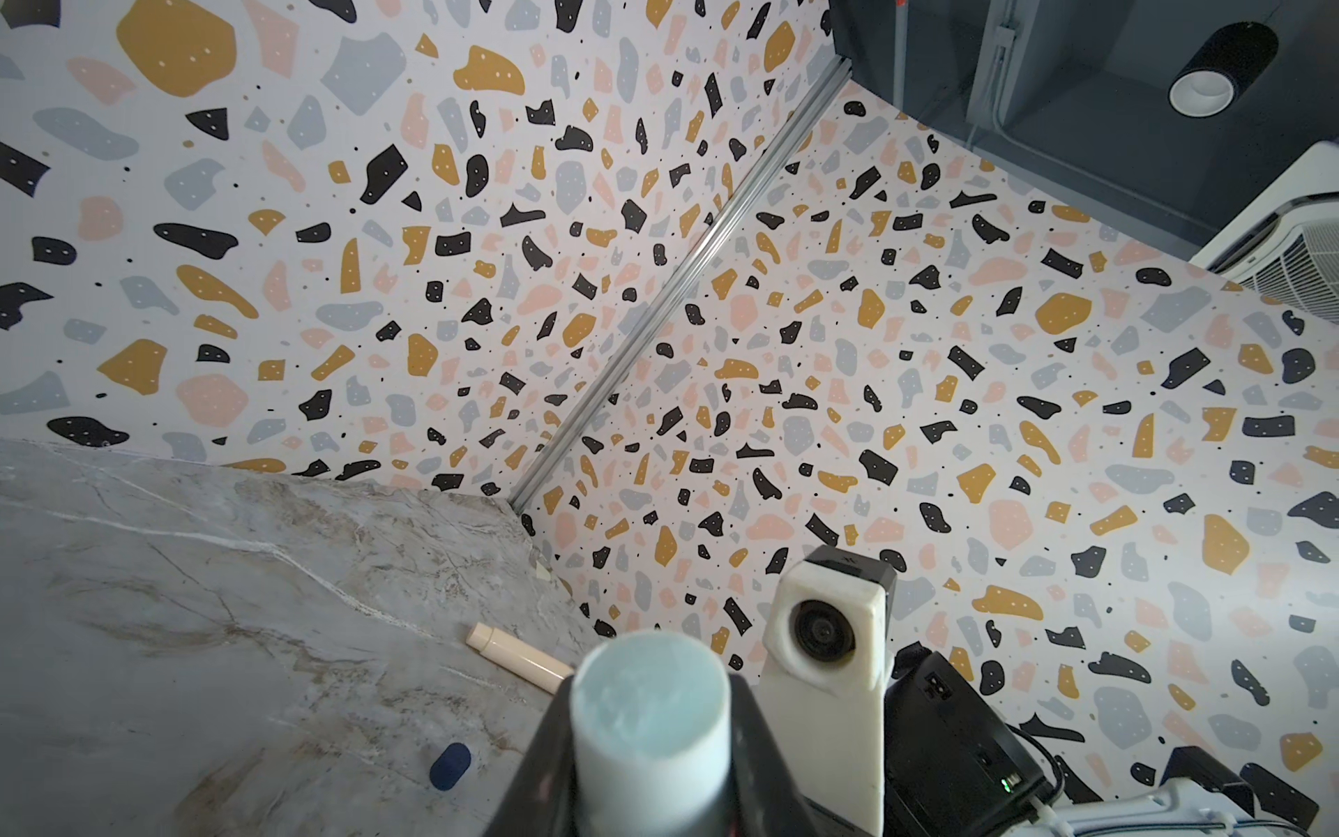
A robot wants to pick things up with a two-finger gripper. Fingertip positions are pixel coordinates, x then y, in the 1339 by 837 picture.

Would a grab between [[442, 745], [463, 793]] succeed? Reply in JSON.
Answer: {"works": true}

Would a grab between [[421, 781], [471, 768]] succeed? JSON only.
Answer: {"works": true}

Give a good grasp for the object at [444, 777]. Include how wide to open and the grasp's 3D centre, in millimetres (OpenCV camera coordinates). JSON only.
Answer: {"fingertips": [[428, 752], [465, 792]], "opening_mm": 46, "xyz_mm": [-188, 272, 413]}

